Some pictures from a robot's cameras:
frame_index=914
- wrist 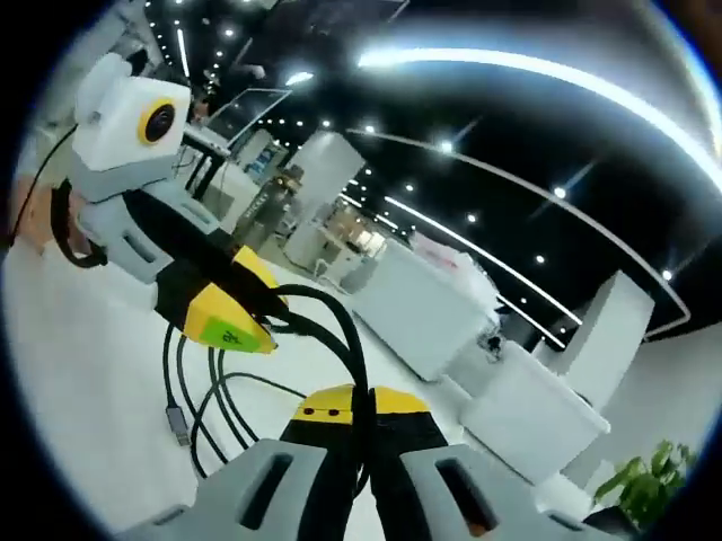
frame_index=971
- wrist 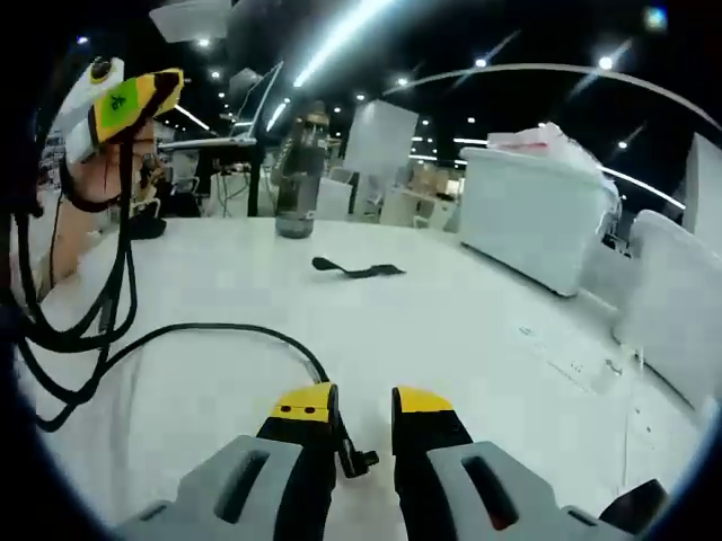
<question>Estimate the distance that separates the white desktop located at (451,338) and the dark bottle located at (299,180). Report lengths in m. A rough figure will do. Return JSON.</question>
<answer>{"value_m": 0.3}</answer>
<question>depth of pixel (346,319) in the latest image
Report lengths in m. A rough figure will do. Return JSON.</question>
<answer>{"value_m": 0.2}</answer>
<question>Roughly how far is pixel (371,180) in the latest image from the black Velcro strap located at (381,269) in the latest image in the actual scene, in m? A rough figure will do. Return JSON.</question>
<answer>{"value_m": 4.6}</answer>
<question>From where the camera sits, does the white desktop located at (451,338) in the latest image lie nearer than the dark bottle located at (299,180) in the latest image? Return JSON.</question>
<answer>{"value": true}</answer>
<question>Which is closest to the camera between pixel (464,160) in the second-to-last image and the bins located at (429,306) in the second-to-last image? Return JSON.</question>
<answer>{"value": "bins located at (429,306) in the second-to-last image"}</answer>
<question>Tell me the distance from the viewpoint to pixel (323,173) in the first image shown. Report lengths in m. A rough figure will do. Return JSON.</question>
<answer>{"value_m": 4.7}</answer>
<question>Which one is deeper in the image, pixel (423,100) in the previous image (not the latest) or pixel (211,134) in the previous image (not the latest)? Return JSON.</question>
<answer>{"value": "pixel (423,100) in the previous image (not the latest)"}</answer>
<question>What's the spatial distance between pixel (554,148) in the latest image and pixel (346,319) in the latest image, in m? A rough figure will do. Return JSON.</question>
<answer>{"value_m": 0.5}</answer>
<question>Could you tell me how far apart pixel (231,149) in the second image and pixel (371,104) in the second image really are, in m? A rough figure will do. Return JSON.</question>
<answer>{"value_m": 4.8}</answer>
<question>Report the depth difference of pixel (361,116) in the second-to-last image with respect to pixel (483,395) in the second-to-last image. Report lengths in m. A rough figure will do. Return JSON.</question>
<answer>{"value_m": 3.2}</answer>
